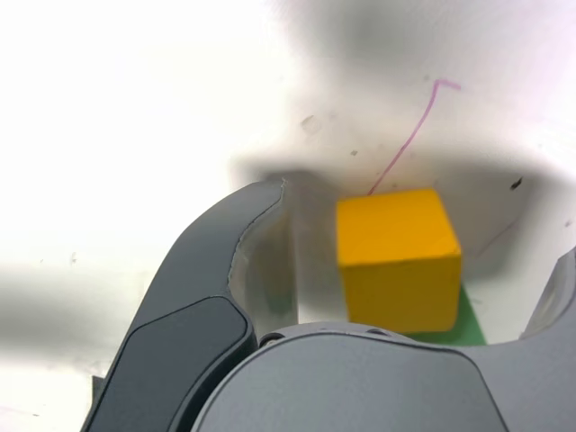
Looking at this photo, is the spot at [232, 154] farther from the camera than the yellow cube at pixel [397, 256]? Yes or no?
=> yes
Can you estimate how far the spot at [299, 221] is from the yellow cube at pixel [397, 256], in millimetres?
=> Best guess: 56 millimeters.
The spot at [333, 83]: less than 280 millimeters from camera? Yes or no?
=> yes
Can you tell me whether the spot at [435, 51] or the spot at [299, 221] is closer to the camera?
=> The spot at [435, 51], by the look of it.
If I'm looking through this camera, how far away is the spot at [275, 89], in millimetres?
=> Close to 126 millimeters.
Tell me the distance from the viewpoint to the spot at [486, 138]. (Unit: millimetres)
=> The depth is 129 millimeters.
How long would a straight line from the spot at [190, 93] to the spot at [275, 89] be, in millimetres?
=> The distance is about 32 millimeters.
